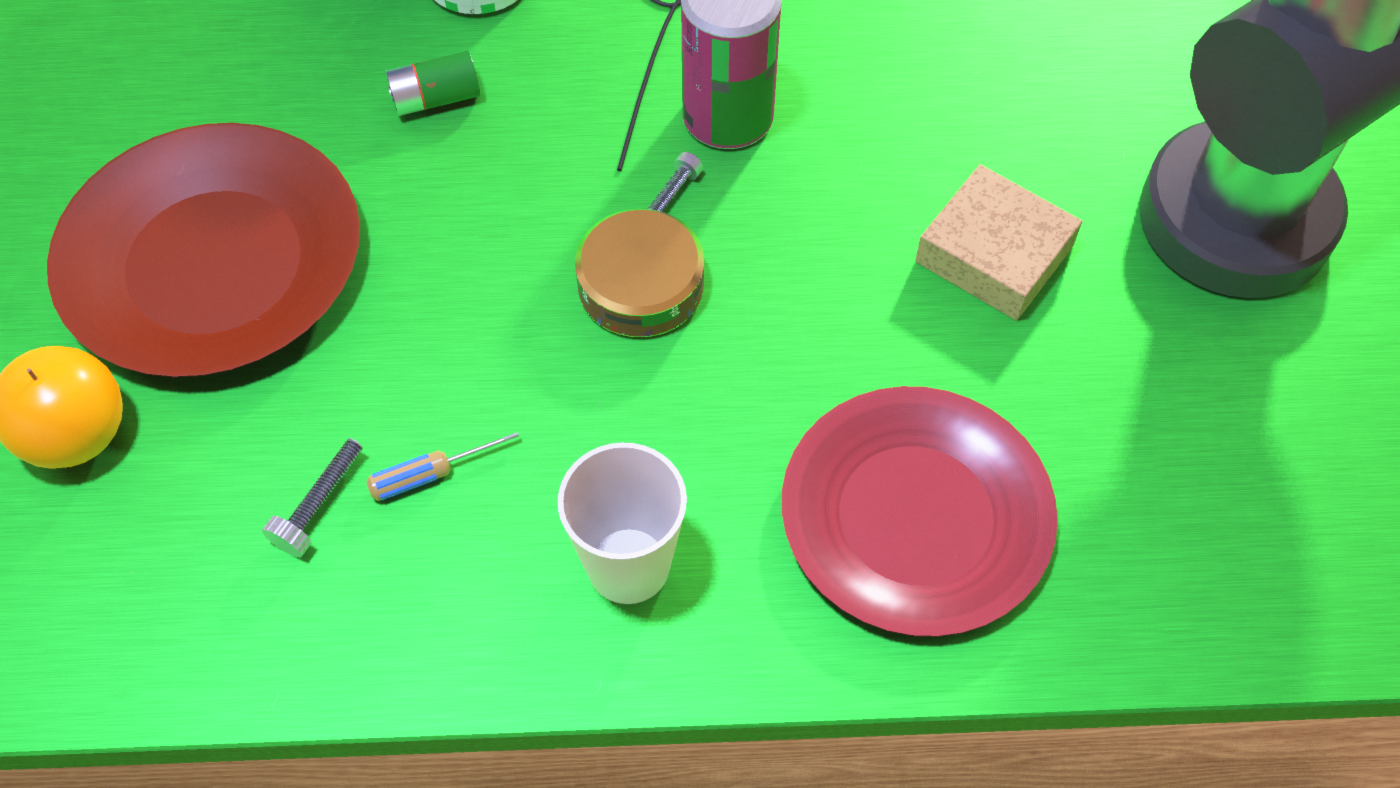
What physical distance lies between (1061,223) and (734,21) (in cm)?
25.6

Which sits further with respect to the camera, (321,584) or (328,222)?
(328,222)

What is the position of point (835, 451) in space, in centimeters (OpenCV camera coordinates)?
(8.5, 3.6, 95.0)

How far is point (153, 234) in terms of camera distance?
1040 millimetres

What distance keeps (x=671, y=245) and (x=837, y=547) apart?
0.755ft

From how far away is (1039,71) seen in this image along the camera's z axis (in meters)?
1.119

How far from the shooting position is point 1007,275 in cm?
99.3

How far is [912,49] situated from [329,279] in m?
0.460

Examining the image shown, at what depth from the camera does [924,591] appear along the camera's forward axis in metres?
0.909

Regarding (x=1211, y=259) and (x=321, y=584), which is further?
(x=1211, y=259)

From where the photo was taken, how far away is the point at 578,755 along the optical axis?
1588mm

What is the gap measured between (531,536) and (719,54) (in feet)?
1.106

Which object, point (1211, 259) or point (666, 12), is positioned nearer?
point (1211, 259)

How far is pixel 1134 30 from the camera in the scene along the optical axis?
44.86 inches

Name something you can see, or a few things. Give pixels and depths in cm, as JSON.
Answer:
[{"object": "bolt", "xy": [682, 173], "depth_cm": 105.6}, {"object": "can", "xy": [640, 272], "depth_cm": 98.8}]

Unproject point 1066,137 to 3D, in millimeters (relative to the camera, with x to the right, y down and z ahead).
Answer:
(263, -184, 1089)

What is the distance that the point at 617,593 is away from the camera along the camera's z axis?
892 mm

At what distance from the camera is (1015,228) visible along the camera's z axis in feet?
3.318
